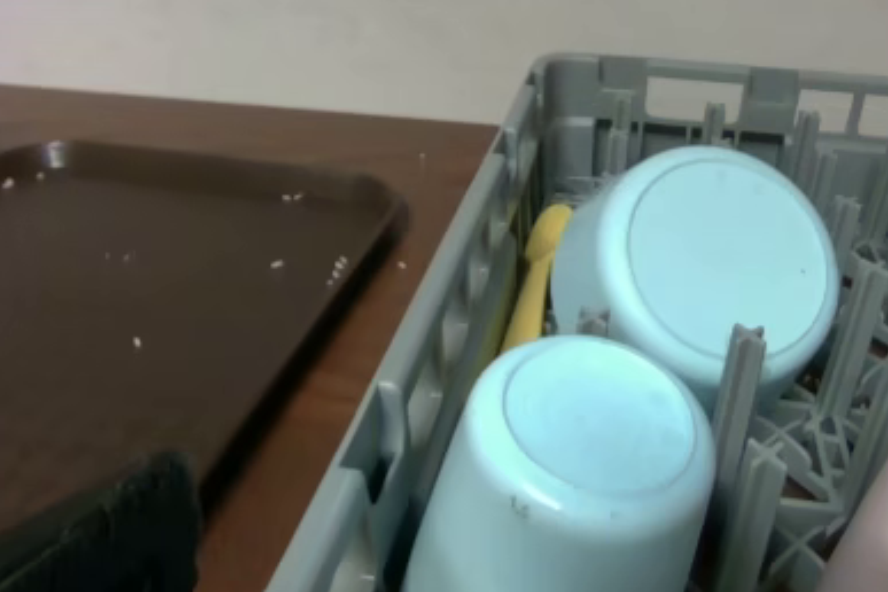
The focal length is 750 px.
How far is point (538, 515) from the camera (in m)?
0.145
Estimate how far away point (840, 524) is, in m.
0.275
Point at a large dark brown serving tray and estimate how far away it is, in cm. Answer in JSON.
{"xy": [67, 317], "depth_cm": 38.4}
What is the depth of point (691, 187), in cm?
30.1
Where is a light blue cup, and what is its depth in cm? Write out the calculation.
Position in the image: (696, 253)
Edges: (584, 204), (823, 336)
Size in pixels = sqrt((823 - 584)^2 + (336 - 204)^2) = 273 px
Real size: about 10.6 cm
Distance = focal length * real size / size in pixels = 750 * 10.6 / 273 = 29.1 cm
